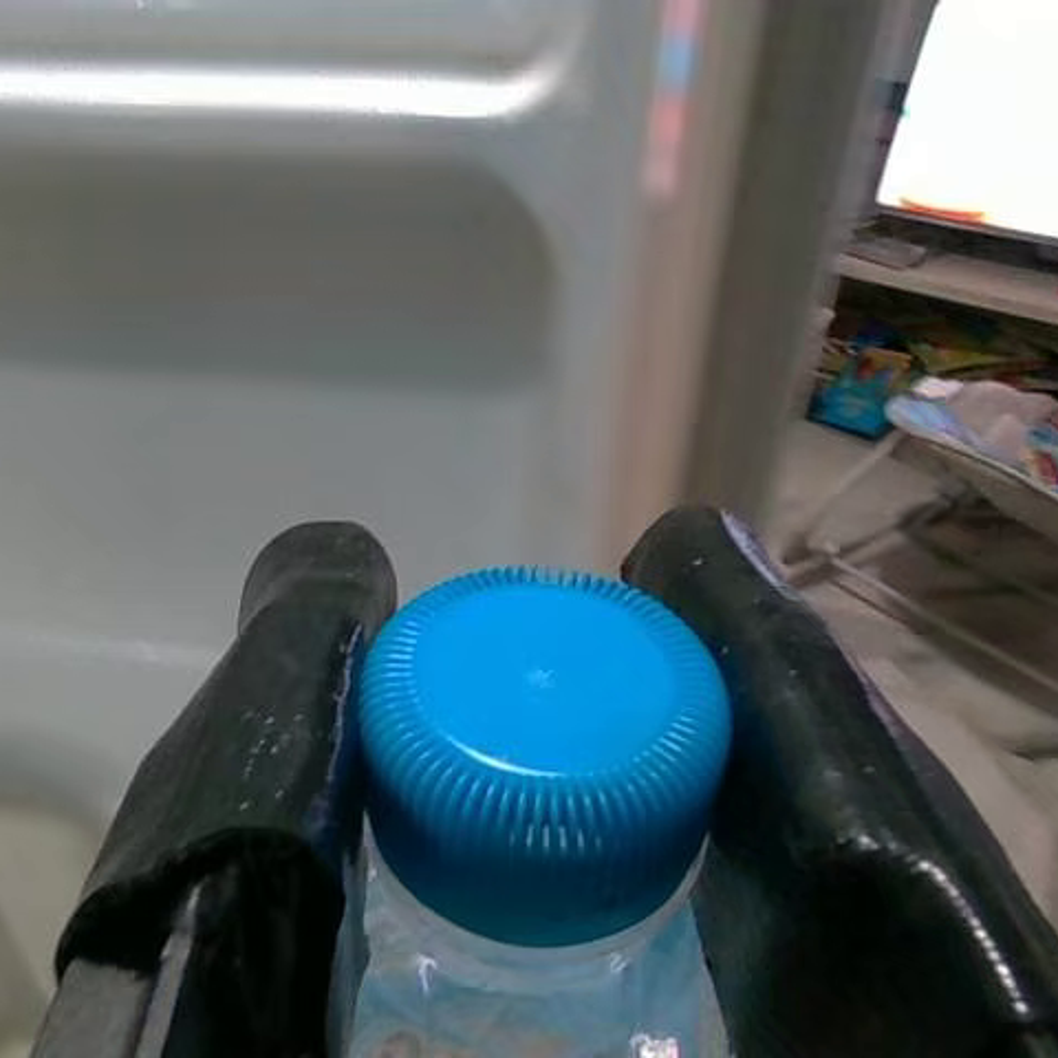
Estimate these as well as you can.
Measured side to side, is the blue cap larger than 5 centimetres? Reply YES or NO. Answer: NO.
